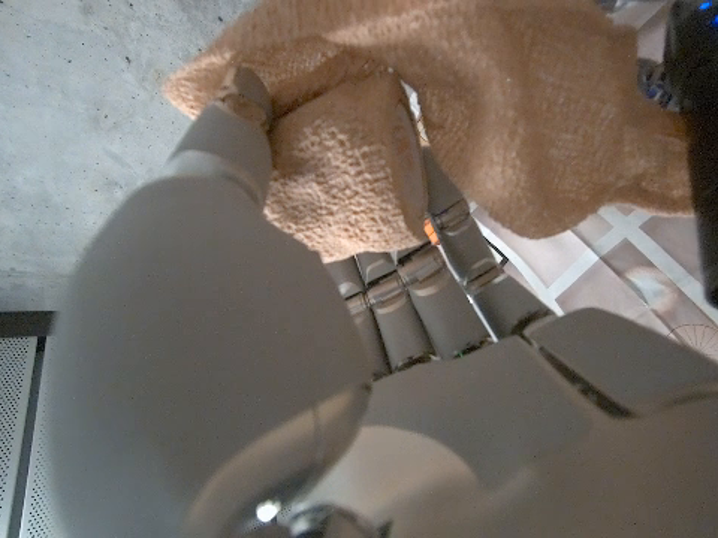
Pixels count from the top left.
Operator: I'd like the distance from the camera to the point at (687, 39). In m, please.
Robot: 0.129 metres, roughly.
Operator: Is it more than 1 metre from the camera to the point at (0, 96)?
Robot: nope
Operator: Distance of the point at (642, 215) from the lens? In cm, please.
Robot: The camera is 41.5 centimetres from the point at (642, 215).
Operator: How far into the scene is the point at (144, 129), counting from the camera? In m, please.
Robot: Roughly 0.771 metres.
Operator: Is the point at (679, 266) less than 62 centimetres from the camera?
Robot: yep
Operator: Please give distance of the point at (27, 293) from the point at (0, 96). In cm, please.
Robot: 61.0 centimetres or so.
